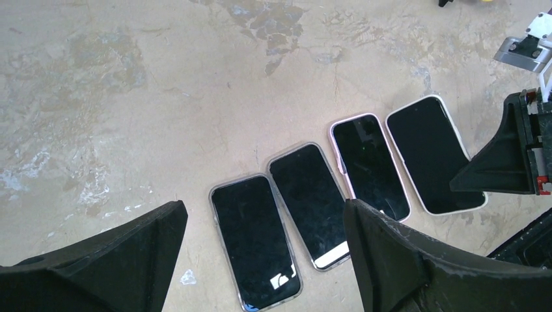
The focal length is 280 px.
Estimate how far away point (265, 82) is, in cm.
36.5
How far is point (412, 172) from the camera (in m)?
0.387
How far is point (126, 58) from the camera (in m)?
0.330
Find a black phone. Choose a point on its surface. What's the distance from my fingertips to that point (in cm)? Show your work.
Where the fingertips would meet: at (265, 206), depth ≈ 14.8 cm
Black phone: at (299, 171), depth ≈ 34.6 cm
Forward = object depth − fingertip depth = 34.6 − 14.8 = 19.8 cm
Right of the fingertips ≈ 3.2 cm
Down from the fingertips ≈ -0.9 cm
Distance = √(forward² + right² + down²) = √(19.8² + 3.2² + (-0.9)²) = 20.1 cm
